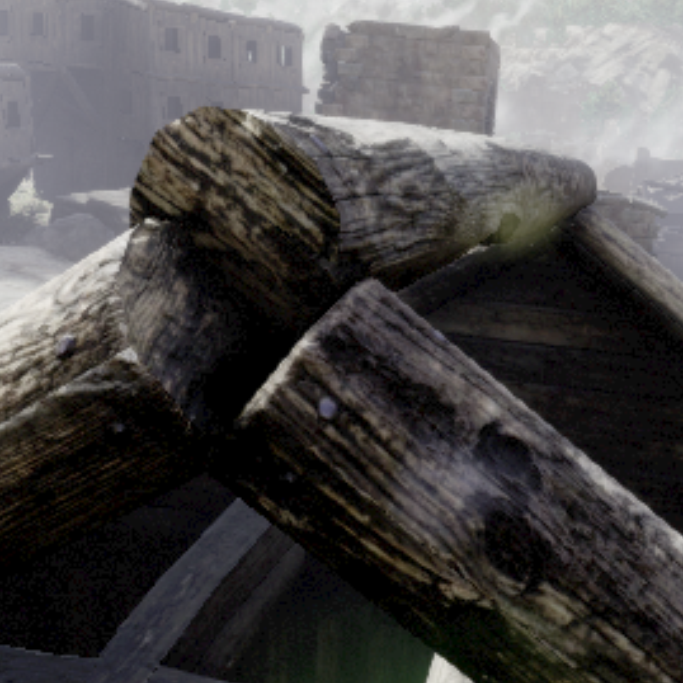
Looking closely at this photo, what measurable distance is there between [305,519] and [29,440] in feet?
1.50

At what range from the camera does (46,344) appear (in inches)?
55.3

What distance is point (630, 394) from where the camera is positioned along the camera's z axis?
588 cm

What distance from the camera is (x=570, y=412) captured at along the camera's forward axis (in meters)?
6.06

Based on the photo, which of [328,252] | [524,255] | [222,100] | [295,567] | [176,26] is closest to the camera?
[328,252]

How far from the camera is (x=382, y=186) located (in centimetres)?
171

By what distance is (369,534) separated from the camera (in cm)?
133

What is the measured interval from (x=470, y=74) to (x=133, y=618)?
71.0 feet

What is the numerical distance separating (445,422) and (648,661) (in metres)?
0.51

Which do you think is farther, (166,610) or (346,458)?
(166,610)

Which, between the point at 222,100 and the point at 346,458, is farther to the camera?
the point at 222,100

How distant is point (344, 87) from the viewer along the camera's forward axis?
82.0 feet

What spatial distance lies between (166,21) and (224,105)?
4.39m

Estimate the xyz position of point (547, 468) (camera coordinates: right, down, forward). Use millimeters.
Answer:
(351, 214, 1332)

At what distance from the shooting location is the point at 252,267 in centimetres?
157

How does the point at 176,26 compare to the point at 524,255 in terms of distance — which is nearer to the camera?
the point at 524,255

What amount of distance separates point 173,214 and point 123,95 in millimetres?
37000

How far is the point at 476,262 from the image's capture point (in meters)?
5.89

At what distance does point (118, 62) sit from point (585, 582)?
124 ft

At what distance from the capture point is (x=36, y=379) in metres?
1.40

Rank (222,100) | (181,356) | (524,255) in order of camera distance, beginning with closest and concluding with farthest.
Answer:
(181,356) < (524,255) < (222,100)

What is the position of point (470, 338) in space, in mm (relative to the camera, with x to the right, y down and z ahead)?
(1024, -22, 6183)

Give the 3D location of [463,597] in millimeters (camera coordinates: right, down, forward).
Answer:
(204, 416, 1308)
